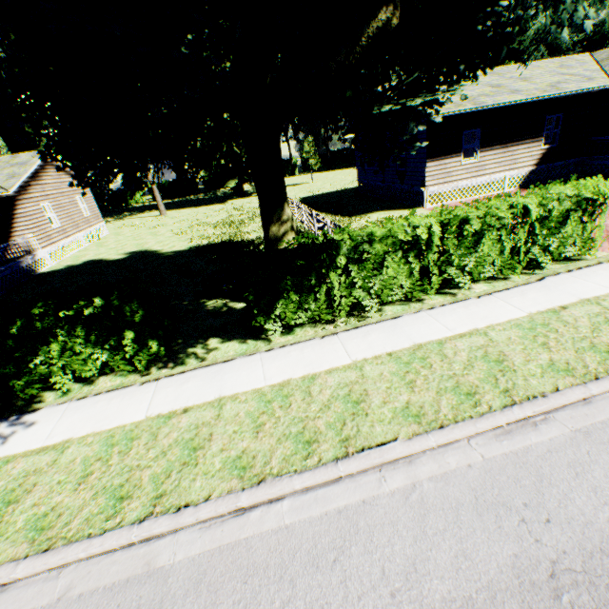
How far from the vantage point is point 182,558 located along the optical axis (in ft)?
11.6

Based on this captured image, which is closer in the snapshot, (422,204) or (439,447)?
(439,447)

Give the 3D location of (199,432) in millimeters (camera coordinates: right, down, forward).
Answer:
(-1741, 2120, 5043)

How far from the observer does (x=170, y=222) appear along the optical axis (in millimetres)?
28438

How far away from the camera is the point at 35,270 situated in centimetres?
1877

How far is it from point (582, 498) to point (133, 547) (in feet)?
17.4

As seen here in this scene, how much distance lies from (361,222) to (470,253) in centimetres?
962

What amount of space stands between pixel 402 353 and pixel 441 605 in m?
3.74

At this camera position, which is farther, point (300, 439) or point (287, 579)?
point (300, 439)

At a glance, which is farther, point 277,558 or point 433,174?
point 433,174

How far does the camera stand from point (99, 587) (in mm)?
3416

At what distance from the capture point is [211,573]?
3.37 meters

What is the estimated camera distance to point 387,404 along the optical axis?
4938 mm

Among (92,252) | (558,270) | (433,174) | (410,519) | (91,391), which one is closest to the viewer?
(410,519)

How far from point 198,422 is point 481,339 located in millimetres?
5569

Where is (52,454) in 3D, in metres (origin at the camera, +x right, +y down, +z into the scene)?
(-4.23, 2.52, 5.12)

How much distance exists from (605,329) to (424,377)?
365 centimetres

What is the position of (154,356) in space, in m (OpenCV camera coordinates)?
(-3.46, 1.20, 7.02)

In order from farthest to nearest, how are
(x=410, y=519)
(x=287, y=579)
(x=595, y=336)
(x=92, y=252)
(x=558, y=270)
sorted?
(x=92, y=252) > (x=558, y=270) > (x=595, y=336) > (x=410, y=519) > (x=287, y=579)

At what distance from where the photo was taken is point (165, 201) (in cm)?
5241

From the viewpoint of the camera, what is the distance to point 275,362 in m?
6.45

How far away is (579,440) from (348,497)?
3.17 m

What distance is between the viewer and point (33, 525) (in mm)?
4055
